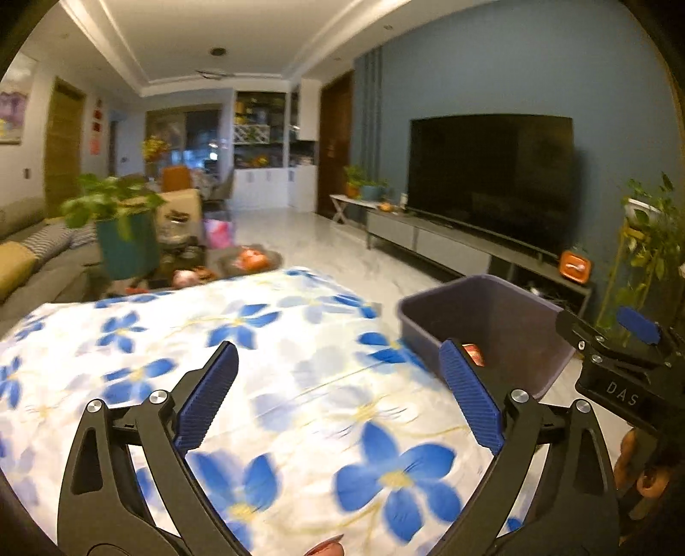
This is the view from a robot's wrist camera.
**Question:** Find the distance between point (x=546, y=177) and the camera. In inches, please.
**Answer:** 41.7 in

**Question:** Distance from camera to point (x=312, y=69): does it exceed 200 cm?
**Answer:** yes

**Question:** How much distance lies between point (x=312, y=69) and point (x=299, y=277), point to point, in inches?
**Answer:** 160.9 in

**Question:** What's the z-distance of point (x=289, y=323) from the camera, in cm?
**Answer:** 29.6 cm

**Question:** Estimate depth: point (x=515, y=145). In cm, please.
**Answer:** 118.9 cm

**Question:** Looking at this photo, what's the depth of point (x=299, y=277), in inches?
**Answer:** 17.4 in

